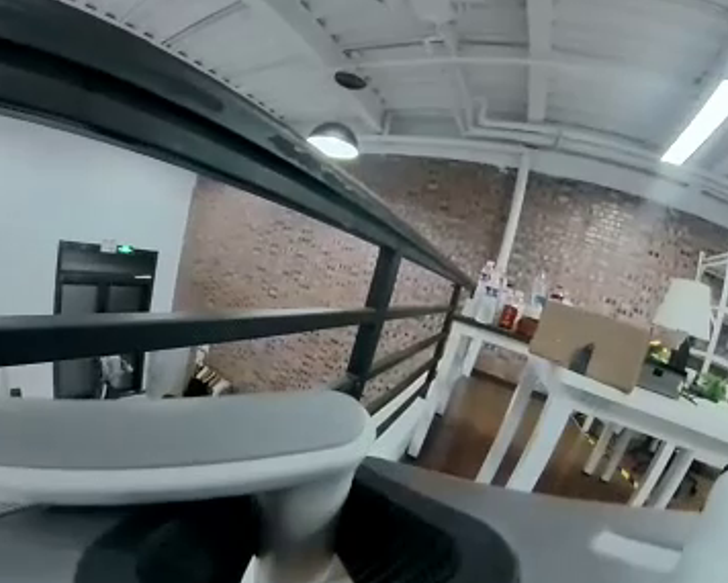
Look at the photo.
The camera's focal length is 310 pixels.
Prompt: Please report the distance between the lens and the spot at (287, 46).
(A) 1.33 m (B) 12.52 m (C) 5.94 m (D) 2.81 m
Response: D

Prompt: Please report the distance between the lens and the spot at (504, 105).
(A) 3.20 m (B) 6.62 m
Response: A

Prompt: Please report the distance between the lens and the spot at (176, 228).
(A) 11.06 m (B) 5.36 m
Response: B

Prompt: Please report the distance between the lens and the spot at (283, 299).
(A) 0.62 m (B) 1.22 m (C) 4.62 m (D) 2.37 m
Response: C

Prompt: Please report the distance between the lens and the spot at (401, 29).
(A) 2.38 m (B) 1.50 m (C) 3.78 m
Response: A

